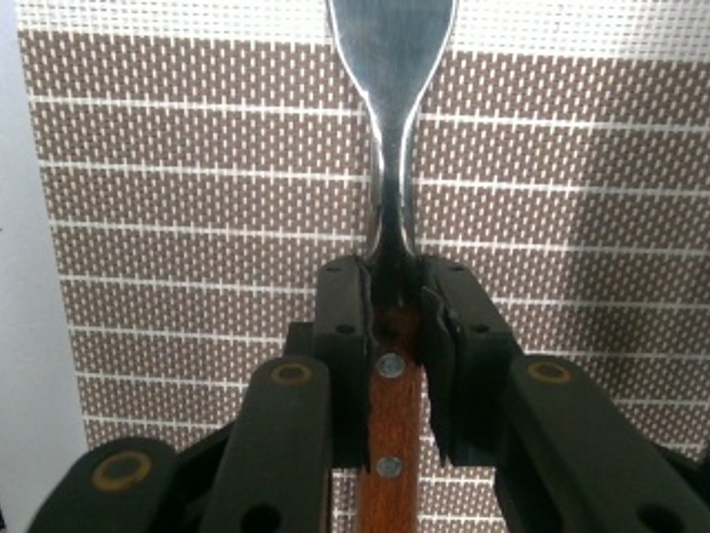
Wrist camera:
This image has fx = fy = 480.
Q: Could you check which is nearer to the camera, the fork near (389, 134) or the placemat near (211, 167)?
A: the fork
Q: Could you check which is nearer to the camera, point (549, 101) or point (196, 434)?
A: point (549, 101)
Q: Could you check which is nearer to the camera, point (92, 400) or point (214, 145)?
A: point (214, 145)
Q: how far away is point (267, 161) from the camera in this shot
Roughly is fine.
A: 10 centimetres
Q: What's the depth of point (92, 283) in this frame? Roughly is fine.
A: 11 centimetres
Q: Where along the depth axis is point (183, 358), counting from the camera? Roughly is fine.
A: 12 centimetres
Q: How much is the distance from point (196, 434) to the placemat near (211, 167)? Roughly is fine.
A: 7 centimetres
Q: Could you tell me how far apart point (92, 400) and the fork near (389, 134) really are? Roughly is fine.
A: 10 centimetres
